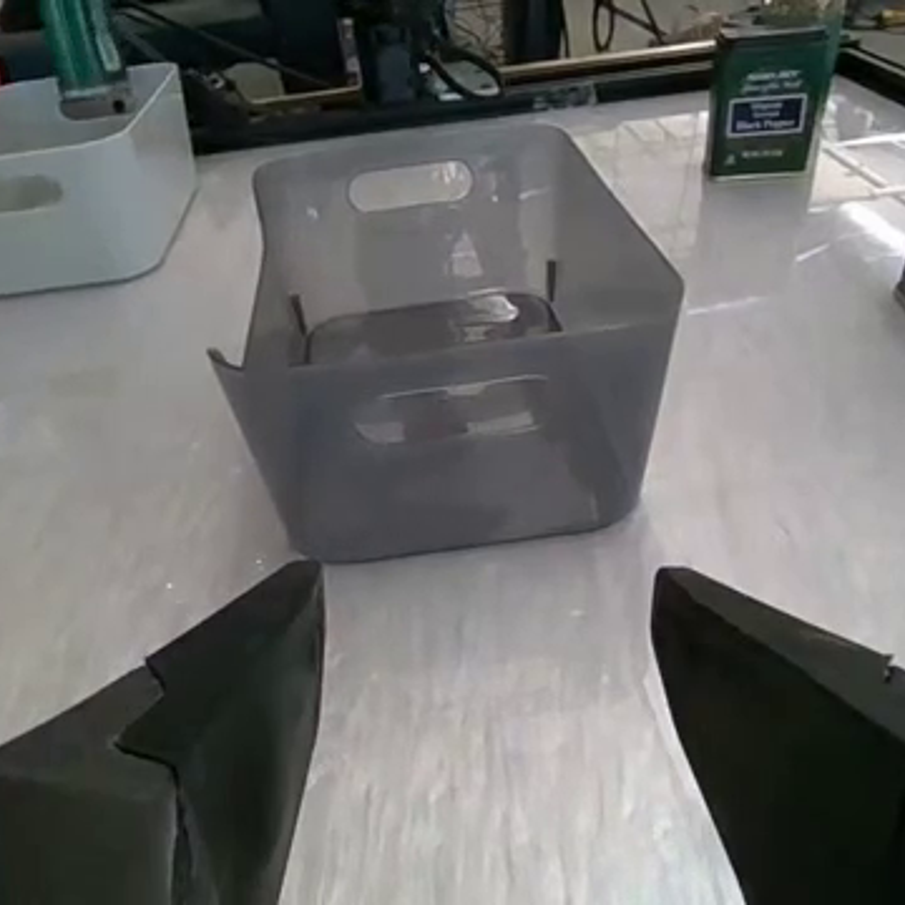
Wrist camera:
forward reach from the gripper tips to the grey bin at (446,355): 12.6 cm
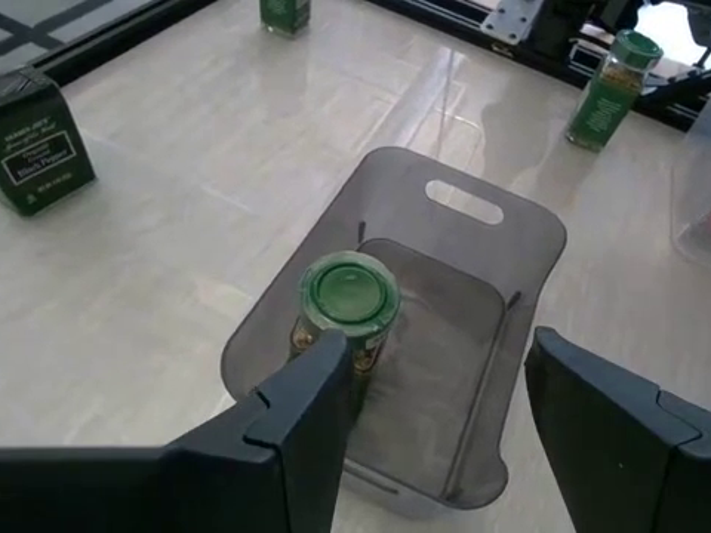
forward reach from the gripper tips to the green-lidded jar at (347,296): 9.5 cm
